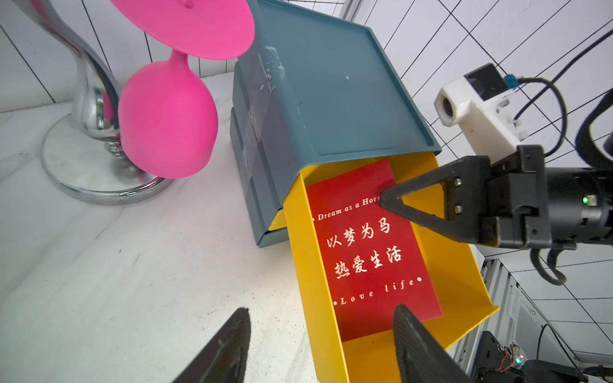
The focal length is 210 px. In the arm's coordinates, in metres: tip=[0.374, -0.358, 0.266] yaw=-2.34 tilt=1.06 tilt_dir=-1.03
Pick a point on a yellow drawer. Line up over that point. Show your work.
Yellow drawer: at (343, 363)
Where the gripper would land: (239, 322)
Offset right in the picture: about 0.043 m
Offset up in the picture: about -0.024 m
Picture right, in the arm's axes = (cos(yaw), sin(yaw)) = (cos(-2.34), sin(-2.34)) = (-0.696, -0.718)
Picture up, in the arm's axes = (-sin(yaw), cos(yaw)) = (0.718, -0.696)
Move = offset right * picture right + offset up * picture up = 0.043 * (-0.696, -0.718) + (-0.024) * (0.718, -0.696) = (-0.047, -0.014) m
Target = tip + move = (0.374, -0.358) + (-0.047, -0.014) = (0.327, -0.372) m
Distance to move = sqrt((-0.047)^2 + (-0.014)^2) = 0.049 m
Lined up before the move (within 0.02 m)? 0.049 >= 0.02, so no
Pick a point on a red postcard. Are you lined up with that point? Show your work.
Red postcard: at (377, 275)
Where the gripper would land: (239, 322)
Offset right in the picture: about 0.095 m
Offset up in the picture: about 0.033 m
Picture right, in the arm's axes = (cos(yaw), sin(yaw)) = (cos(-2.34), sin(-2.34)) = (-0.696, -0.718)
Picture up, in the arm's axes = (-sin(yaw), cos(yaw)) = (0.718, -0.696)
Move = offset right * picture right + offset up * picture up = 0.095 * (-0.696, -0.718) + 0.033 * (0.718, -0.696) = (-0.042, -0.091) m
Target = tip + move = (0.374, -0.358) + (-0.042, -0.091) = (0.332, -0.449) m
Distance to move = sqrt((-0.042)^2 + (-0.091)^2) = 0.100 m
Lined up (within 0.02 m)? 0.100 >= 0.02, so no
